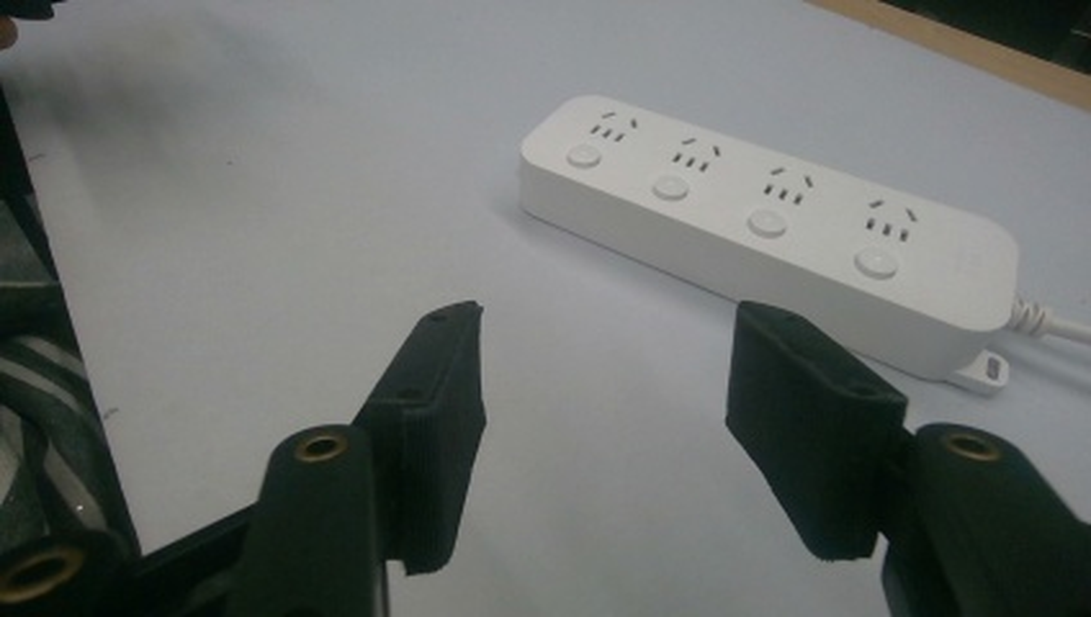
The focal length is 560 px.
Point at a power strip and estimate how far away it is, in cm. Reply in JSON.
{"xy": [775, 230], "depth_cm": 21.5}
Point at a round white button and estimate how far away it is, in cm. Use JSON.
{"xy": [876, 263], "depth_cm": 20.4}
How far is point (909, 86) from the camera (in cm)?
34.7
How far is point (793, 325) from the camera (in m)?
0.092
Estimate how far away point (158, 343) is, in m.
0.221
